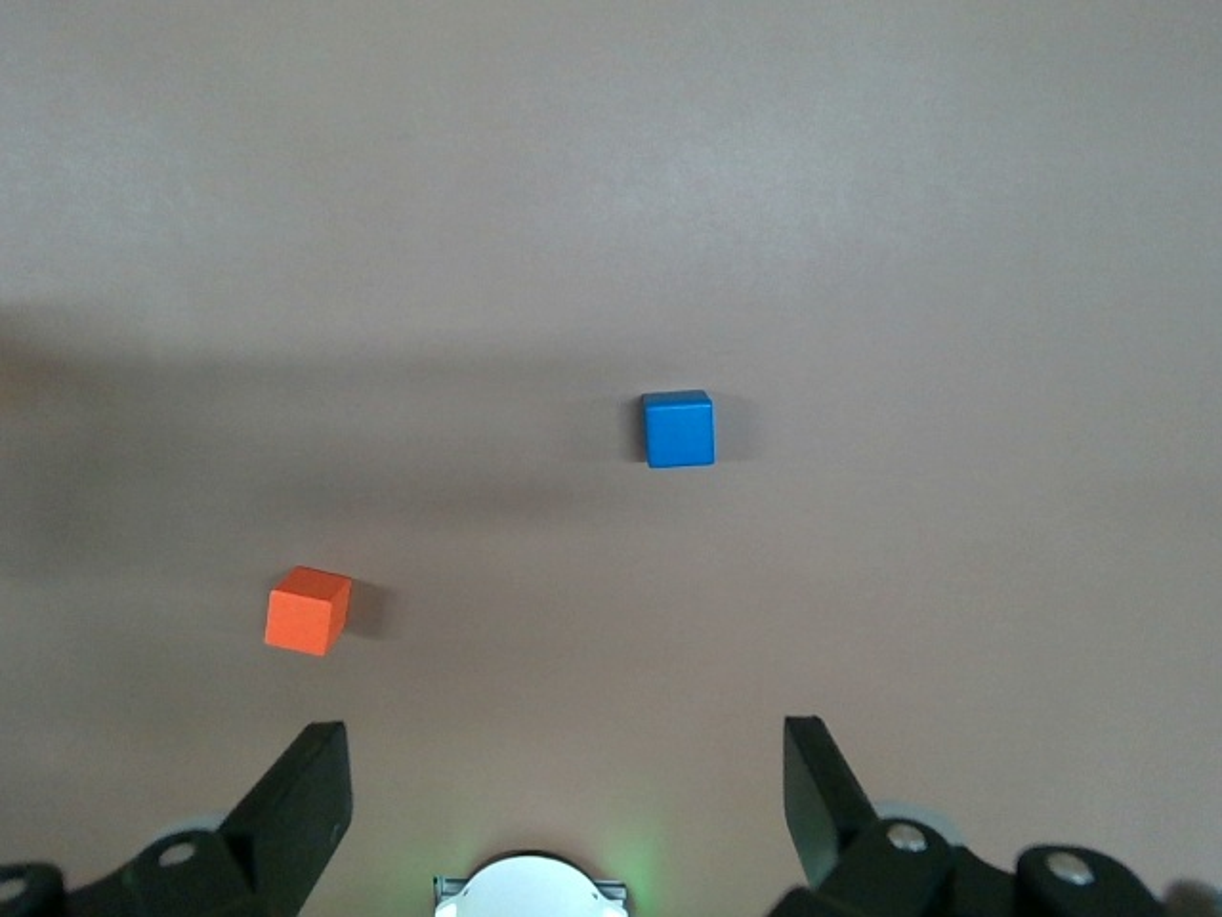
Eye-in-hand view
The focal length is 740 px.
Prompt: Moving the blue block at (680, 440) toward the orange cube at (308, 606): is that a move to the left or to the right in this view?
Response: left

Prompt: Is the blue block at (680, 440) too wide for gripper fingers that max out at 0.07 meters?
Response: Nope.

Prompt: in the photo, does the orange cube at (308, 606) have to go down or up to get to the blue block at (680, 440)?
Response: up

